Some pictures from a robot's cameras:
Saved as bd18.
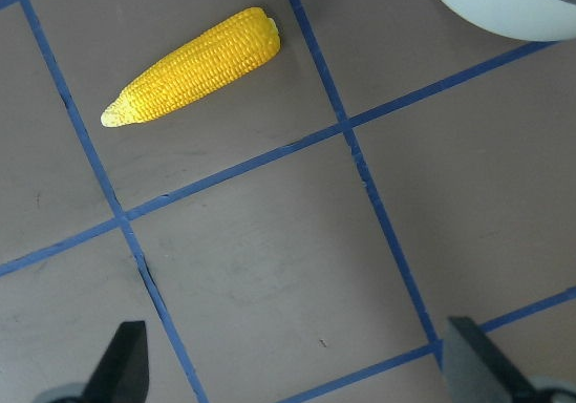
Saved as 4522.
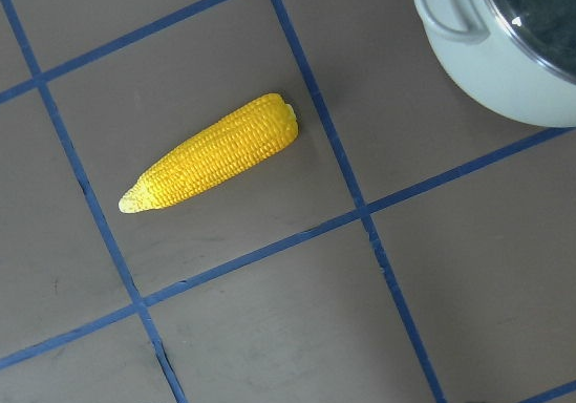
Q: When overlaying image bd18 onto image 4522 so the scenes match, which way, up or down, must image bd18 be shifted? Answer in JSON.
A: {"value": "down"}
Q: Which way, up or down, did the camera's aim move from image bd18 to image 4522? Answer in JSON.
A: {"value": "up"}
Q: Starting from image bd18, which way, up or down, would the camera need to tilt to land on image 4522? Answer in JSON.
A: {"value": "up"}
